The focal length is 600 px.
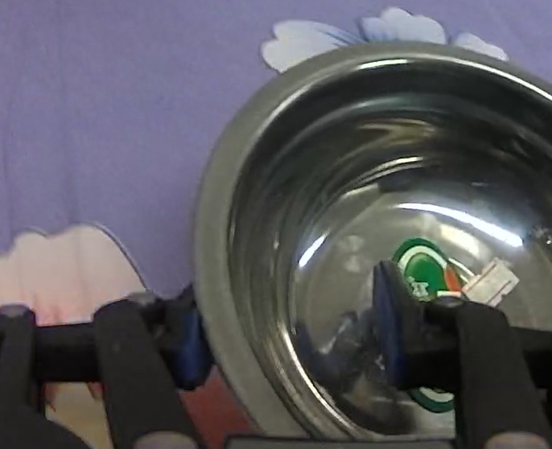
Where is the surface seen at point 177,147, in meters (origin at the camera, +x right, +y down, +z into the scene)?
(-0.037, -0.028, 0.223)

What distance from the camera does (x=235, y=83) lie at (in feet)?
0.808

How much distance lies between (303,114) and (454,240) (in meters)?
0.065

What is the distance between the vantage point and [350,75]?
0.153 metres

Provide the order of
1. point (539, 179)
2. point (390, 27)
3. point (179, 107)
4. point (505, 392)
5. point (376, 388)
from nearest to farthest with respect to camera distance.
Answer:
point (505, 392) < point (376, 388) < point (539, 179) < point (179, 107) < point (390, 27)

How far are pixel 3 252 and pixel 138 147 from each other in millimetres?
65

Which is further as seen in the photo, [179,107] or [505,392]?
[179,107]

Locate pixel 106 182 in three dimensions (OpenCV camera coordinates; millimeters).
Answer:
(-61, -14, 210)

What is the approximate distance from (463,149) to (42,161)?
14.8cm

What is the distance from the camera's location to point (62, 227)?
0.196m

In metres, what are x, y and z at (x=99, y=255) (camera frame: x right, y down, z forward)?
(-0.059, 0.011, 0.194)

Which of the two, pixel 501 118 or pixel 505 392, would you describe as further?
pixel 501 118

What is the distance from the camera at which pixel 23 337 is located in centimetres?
8.9

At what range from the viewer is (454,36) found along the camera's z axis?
0.288m

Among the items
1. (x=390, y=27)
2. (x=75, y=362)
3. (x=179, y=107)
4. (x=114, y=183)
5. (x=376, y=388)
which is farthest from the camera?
(x=390, y=27)

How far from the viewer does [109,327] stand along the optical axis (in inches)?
3.77

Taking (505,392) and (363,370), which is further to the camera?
(363,370)

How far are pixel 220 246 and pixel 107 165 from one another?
0.108m

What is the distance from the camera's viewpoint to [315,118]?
155mm

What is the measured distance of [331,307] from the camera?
165mm

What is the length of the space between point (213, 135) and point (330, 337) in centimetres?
10.1

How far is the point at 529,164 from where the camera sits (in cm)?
17.6

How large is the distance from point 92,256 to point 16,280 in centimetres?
2.7
